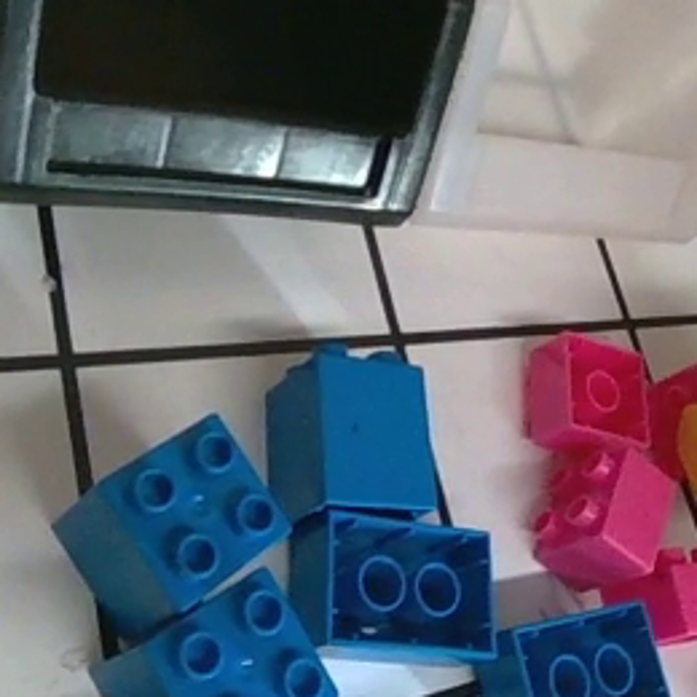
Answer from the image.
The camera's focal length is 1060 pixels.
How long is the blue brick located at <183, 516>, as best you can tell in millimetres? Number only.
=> 46
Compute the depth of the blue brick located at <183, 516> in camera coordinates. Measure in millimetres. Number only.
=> 221
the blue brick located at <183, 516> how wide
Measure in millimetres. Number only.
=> 31
